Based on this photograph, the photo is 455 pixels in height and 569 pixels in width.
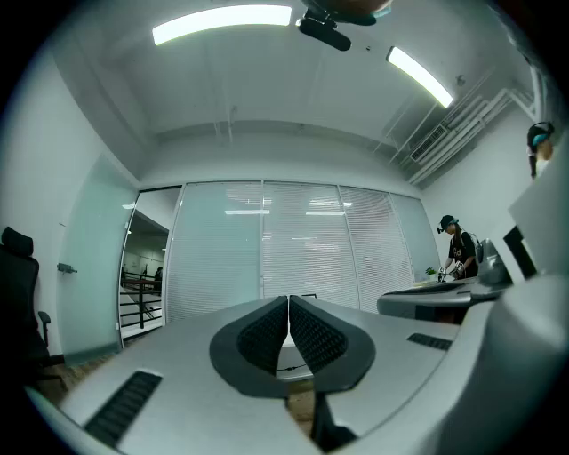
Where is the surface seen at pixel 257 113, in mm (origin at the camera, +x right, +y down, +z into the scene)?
(-469, -1863, 1758)

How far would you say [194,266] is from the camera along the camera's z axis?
1.317 m

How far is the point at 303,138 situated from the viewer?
7.579 feet

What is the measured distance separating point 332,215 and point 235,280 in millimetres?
1459

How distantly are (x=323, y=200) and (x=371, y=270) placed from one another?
1.160m

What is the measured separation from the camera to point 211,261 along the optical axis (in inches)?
53.68

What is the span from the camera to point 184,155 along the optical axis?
73.95 inches

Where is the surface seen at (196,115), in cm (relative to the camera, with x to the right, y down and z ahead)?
(-151.8, -190.8, 162.5)

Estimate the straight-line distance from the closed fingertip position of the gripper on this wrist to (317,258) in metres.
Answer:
1.498

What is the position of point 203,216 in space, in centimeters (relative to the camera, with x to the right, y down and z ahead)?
(-105.4, -14.7, 153.9)

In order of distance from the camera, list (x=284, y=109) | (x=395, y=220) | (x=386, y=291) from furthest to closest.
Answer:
(x=395, y=220)
(x=284, y=109)
(x=386, y=291)

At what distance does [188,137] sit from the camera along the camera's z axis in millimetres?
2050

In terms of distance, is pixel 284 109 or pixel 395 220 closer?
pixel 284 109

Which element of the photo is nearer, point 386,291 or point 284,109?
point 386,291

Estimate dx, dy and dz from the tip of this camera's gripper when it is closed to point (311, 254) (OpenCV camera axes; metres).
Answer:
(0.288, 0.260, 1.430)

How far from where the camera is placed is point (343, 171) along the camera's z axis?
2115mm

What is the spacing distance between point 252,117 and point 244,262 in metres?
2.257

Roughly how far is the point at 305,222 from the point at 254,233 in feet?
2.095

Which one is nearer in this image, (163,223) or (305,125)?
(163,223)

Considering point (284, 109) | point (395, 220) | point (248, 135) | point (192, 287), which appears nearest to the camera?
point (192, 287)

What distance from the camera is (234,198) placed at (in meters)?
1.679

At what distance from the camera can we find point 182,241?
1.393m

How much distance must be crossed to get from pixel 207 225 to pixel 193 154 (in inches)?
58.25

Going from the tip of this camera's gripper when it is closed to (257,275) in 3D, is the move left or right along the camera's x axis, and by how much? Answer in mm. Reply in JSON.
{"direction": "left", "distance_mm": 320}

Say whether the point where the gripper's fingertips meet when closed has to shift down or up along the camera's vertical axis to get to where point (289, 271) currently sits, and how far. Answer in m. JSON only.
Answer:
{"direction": "down", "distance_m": 0.428}

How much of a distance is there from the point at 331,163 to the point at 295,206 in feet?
3.800

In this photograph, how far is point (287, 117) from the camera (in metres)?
1.862
